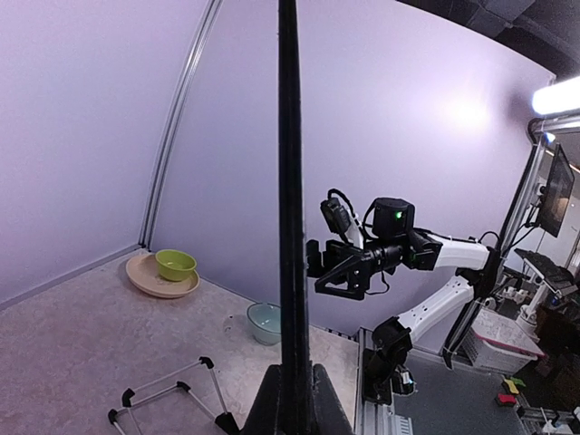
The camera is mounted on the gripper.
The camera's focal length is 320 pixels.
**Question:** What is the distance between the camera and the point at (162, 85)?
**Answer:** Approximately 79.1 cm.

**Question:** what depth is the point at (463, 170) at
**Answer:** Approximately 77.0 cm.

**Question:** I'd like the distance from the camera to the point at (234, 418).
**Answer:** Approximately 46.2 cm.

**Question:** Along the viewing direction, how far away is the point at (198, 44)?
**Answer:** Approximately 83.3 cm.

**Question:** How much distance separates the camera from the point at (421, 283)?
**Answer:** Approximately 84.8 cm.

